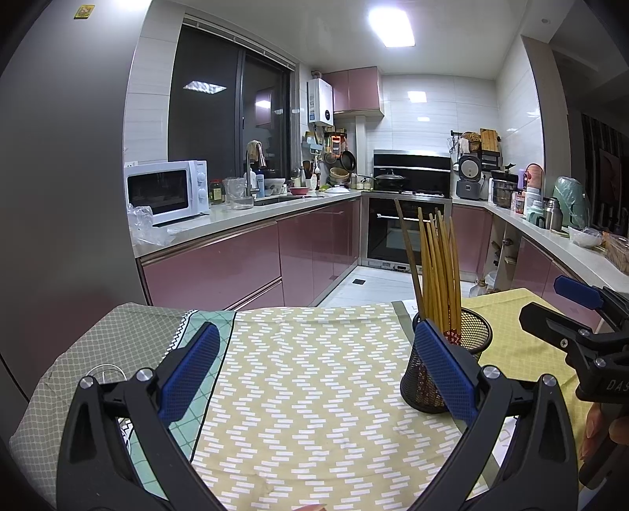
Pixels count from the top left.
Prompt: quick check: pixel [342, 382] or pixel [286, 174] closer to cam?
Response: I'd say pixel [342, 382].

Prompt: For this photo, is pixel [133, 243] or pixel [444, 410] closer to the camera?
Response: The nearer one is pixel [444, 410].

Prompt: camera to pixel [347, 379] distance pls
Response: About 271 mm.

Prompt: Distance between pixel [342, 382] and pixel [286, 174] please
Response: About 2366 mm.

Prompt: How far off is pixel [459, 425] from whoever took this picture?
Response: 177 mm, roughly.

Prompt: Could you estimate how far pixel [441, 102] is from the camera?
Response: Looks like 2086 mm.

